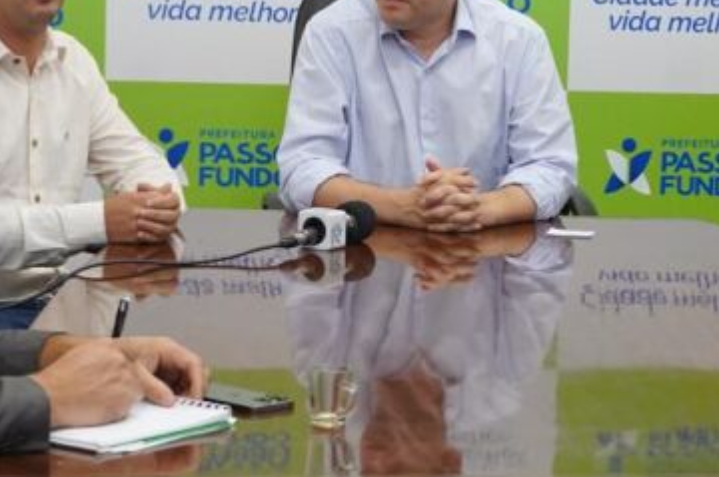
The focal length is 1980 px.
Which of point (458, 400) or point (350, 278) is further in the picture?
point (350, 278)

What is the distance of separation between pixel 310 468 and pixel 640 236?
2.10 meters

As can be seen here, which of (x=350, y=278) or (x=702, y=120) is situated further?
(x=702, y=120)

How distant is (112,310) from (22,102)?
1.27m

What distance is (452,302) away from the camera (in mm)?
2923

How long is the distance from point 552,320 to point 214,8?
8.63 feet

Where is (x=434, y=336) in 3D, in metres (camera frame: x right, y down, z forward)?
(0.10, 0.13, 2.63)

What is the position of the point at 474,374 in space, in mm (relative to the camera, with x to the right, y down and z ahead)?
(138, 163, 2384)

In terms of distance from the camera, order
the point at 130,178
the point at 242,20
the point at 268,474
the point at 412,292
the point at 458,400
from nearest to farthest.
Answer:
the point at 268,474, the point at 458,400, the point at 412,292, the point at 130,178, the point at 242,20

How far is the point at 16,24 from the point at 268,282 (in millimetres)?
1154

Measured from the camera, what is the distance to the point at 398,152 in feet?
14.3

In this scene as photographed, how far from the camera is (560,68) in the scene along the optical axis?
5.30 m

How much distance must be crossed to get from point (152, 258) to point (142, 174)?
887 mm

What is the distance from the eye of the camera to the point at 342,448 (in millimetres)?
1972

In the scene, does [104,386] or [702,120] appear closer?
[104,386]

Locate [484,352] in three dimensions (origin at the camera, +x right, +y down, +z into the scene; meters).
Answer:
(0.16, 0.15, 2.53)

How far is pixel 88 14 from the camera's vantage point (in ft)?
17.1

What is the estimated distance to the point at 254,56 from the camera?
17.3 feet

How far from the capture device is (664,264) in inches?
137

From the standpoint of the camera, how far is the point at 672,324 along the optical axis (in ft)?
9.20

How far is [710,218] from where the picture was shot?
17.7ft

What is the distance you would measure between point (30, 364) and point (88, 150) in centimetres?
188

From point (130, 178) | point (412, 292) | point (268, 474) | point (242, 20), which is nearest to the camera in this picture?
point (268, 474)
